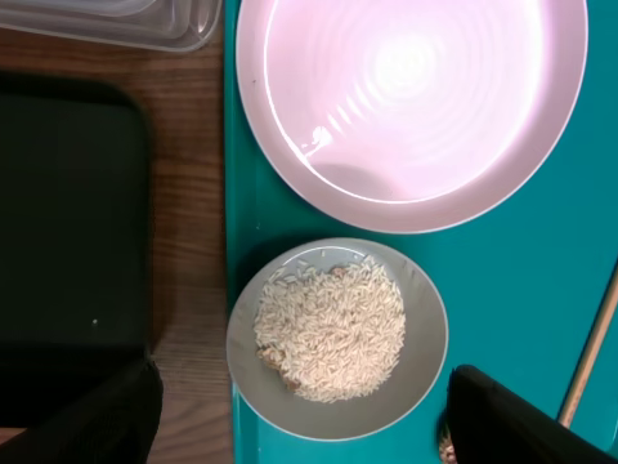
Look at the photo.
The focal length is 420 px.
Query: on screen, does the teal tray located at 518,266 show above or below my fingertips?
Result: The teal tray located at 518,266 appears above the fingertips in the image.
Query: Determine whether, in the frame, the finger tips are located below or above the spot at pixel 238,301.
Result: The finger tips appear below the spot at pixel 238,301 in the frame.
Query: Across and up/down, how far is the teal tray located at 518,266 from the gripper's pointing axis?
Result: You'd move 14.0 cm to the right and 6.8 cm down.
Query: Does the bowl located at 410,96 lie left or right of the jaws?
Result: Going by the photo, right.
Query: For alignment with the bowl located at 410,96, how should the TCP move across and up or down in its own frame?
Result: The sideways and vertical offset from the gripper's axis to the bowl located at 410,96 is 5.9 cm to the right and 3.8 cm up.
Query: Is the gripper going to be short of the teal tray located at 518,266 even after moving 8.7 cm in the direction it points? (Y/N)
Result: Y
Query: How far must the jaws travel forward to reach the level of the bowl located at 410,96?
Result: Around 17.7 cm to go.
